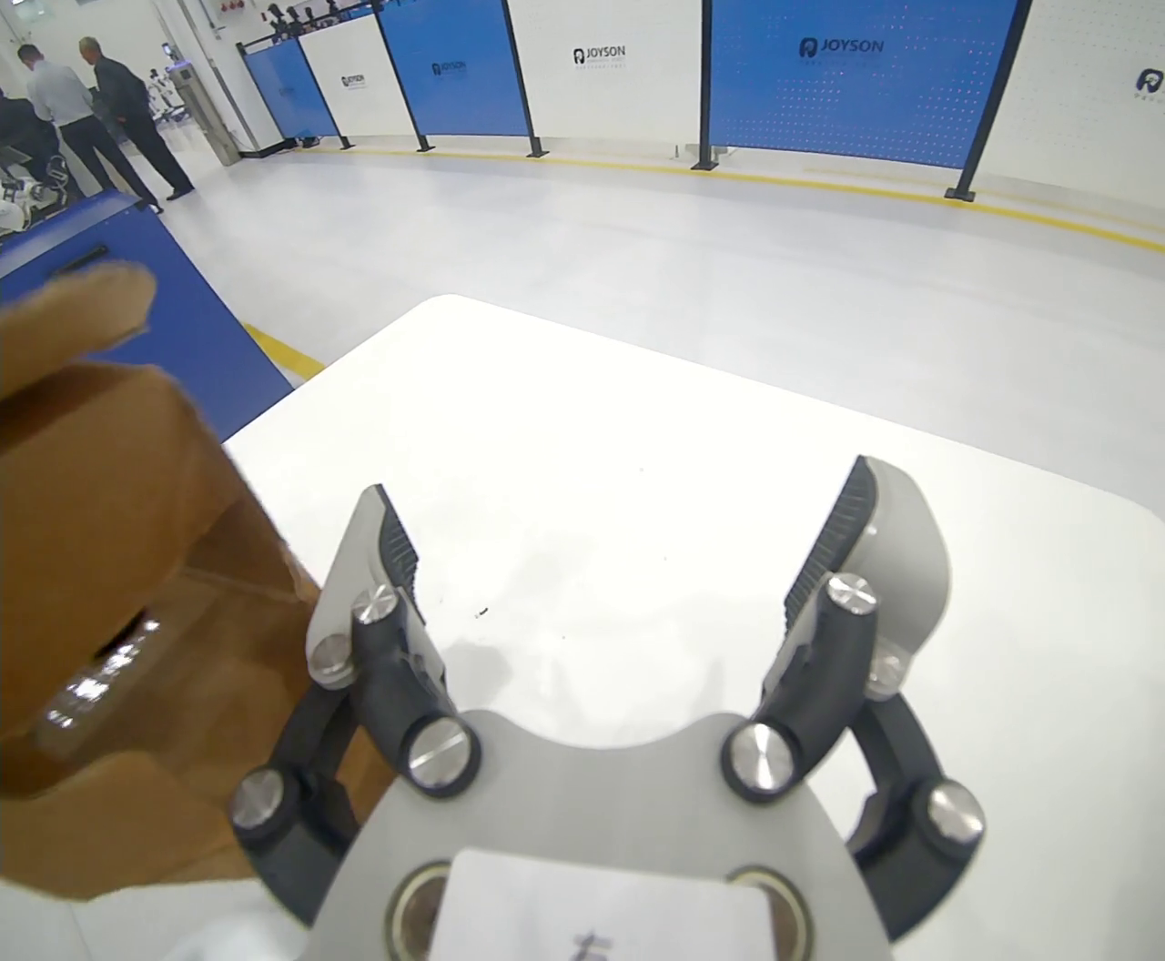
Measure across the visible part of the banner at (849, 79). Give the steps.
Real span ≈ 141.4 cm
Opposite edges: (712, 76), (990, 84)
Span in the image = √((990 - 712)² + (84 - 76)²) = 278 px
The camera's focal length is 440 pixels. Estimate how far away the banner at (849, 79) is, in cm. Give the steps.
Depth = focal length × real span / span in the image = 440 × 141.4 / 278 = 223.8 cm
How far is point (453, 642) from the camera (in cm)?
36.1
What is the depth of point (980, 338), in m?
1.53
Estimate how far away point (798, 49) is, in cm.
221.5
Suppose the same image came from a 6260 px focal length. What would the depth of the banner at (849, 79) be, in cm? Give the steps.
Depth = focal length × real span / span in the image = 6260 × 141.4 / 278 = 3184.0 cm
